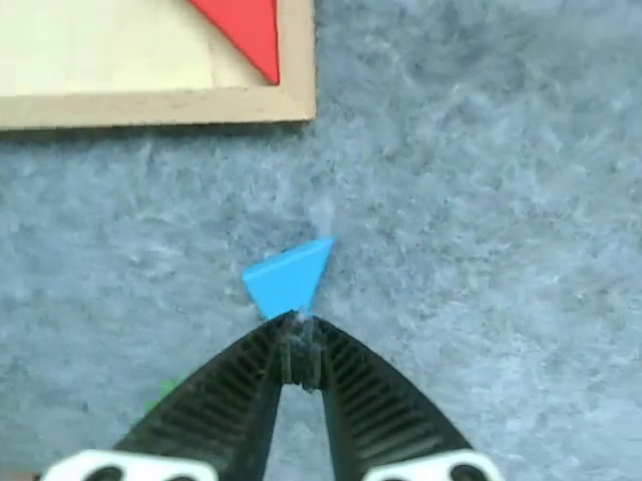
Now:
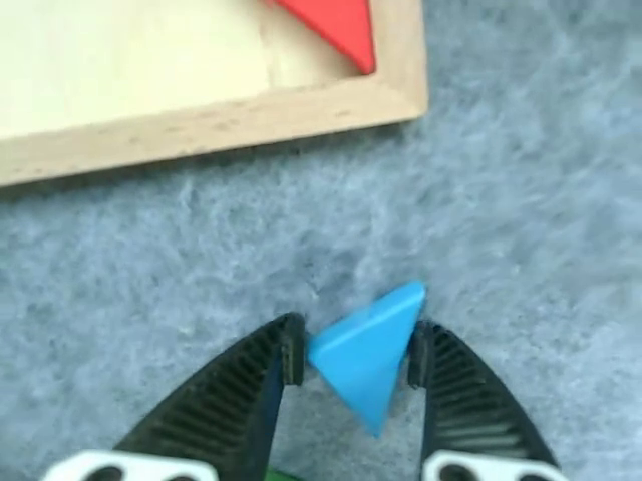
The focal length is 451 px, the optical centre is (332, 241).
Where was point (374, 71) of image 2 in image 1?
[279, 84]
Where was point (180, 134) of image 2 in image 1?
[144, 109]
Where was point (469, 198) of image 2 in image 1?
[346, 182]
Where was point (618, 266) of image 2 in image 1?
[450, 246]
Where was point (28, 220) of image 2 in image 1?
[28, 159]
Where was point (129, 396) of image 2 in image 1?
[85, 307]
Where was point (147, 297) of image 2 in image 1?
[108, 228]
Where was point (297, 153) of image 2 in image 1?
[229, 136]
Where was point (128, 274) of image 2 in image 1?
[96, 209]
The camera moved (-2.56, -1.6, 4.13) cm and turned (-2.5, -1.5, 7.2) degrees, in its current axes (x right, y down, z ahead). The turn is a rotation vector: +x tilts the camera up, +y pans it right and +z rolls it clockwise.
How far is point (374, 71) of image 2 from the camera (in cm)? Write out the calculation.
In image 1: (279, 84)
Lens distortion: small
With the camera's turn undone = (279, 84) rotated by (2.5, 1.5, -7.2) degrees = (269, 69)
Parallax in x = 269 − 374 = -105 px
Pixels from centre = 269 − 332 = -63 px
Depth = (focal length × move right − pixels from centre × move ahead) / parallax = (451 × (-2.56) − (-63) × 4.13) / (-105) = (-1154.56 − (-260.19)) / (-105) = -894.37 / (-105) = 8.5 cm
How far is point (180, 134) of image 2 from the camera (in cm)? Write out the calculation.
In image 1: (144, 109)
Lens distortion: small
With the camera's turn undone = (144, 109) rotated by (2.5, 1.5, -7.2) degrees = (139, 113)
Parallax in x = 139 − 180 = -41 px
Pixels from centre = 139 − 332 = -193 px
Depth = (focal length × move right − pixels from centre × move ahead) / parallax = (451 × (-2.56) − (-193) × 4.13) / (-41) = (-1154.56 − (-797.09)) / (-41) = -357.47 / (-41) = 8.7 cm
